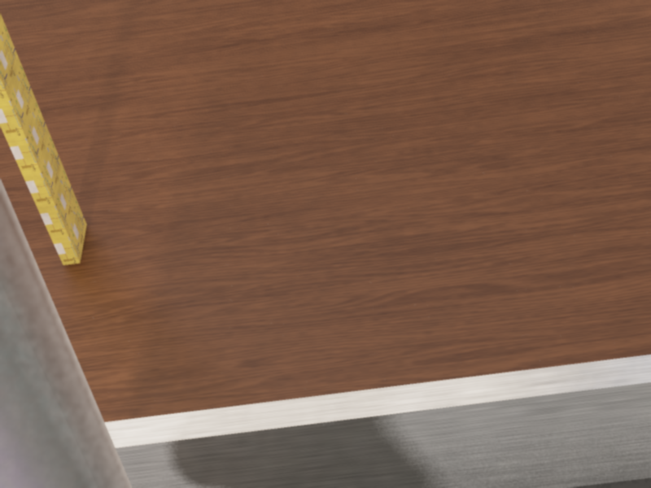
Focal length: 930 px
Query: Estimate how far from the lens the spot at (36, 370) is. Give it in cm.
Result: 25.0
Query: Estimate how far from the lens the spot at (17, 466) is. Give it in cm.
Result: 26.0
Query: Estimate how far from the lens the spot at (2, 141) is. Give it in cm.
Result: 208.1
Query: Estimate how far from the lens the spot at (548, 182) is. Give it in cm.
Result: 178.3
Query: Estimate how far from the lens the spot at (80, 387) is. Give it in cm.
Result: 27.7
Query: Estimate how far from the lens the spot at (425, 2) is. Give it in cm.
Result: 229.5
Query: How far back from the lens is the spot at (34, 485) in cm?
Result: 26.8
Query: How far apart, point to point, are the spot at (17, 466) and the spot at (34, 485) in cm?
Result: 1.1
